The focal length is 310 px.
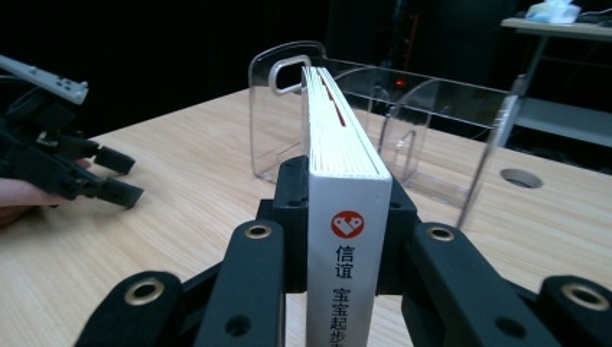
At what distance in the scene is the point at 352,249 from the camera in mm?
75

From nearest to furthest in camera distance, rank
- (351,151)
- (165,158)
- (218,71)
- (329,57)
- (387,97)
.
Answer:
1. (351,151)
2. (387,97)
3. (165,158)
4. (218,71)
5. (329,57)

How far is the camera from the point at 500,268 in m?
0.28

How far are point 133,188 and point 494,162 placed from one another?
0.47 m

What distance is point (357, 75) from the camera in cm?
36.3

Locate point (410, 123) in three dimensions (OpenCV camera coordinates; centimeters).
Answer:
(10.6, -5.0, 31.6)

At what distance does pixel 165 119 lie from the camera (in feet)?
1.81

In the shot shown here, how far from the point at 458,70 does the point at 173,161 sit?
1676 mm

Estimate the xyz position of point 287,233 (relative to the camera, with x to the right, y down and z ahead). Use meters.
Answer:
(-0.004, 0.015, 0.081)

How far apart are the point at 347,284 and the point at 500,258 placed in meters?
0.28

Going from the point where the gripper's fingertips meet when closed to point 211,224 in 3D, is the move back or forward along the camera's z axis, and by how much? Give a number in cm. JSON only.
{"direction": "forward", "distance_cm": 20.8}

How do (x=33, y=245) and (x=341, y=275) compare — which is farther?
(x=33, y=245)

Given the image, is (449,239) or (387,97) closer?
(449,239)

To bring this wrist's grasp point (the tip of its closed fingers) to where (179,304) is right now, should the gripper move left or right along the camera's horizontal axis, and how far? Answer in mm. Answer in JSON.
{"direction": "left", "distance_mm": 32}

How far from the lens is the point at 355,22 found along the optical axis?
57.98 inches

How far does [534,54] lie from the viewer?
1.47 metres

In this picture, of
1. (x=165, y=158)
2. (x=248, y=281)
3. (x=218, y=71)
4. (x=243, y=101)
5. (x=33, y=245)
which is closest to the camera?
(x=248, y=281)

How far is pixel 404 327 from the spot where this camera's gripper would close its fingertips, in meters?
0.17

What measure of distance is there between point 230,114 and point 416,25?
164.3cm

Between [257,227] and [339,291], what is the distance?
0.03 meters

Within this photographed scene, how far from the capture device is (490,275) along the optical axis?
0.06m

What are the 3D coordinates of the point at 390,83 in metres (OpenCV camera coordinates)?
(0.104, -0.111, 0.385)

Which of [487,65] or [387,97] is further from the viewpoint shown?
[487,65]

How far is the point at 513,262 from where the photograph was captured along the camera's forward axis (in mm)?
284

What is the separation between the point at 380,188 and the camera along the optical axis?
0.07 meters

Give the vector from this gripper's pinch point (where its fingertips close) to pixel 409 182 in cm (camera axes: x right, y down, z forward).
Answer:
(12.0, 0.5, 27.7)

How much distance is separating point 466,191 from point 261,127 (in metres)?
0.26
